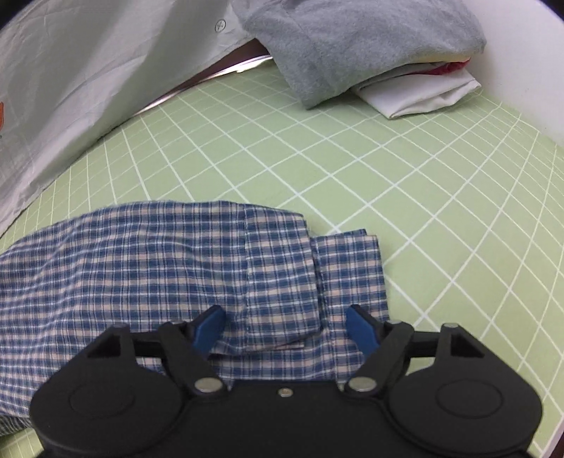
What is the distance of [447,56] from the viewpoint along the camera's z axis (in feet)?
0.762

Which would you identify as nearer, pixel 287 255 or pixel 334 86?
pixel 287 255

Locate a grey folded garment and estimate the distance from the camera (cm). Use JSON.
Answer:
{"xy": [352, 46], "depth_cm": 22.4}

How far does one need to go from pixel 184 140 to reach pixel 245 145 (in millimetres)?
90

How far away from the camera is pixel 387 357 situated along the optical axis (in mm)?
68

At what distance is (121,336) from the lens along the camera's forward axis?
7.5cm

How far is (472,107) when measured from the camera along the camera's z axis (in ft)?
1.029

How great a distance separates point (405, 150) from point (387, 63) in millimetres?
103

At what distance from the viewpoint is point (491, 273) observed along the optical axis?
0.165 metres

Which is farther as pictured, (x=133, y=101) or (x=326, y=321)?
(x=133, y=101)

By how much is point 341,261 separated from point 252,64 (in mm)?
469

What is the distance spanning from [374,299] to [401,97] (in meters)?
0.270

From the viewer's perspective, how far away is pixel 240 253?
162 millimetres

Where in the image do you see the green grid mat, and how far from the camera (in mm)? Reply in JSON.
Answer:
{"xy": [387, 169], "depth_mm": 234}

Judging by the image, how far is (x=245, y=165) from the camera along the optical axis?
0.826 ft

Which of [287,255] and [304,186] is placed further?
[304,186]

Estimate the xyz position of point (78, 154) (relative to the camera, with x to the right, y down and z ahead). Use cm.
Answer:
(-36.2, -15.4, 32.3)

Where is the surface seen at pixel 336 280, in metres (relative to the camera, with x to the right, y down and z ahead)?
(0.028, 0.022, 0.152)

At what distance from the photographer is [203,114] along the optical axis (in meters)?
0.328
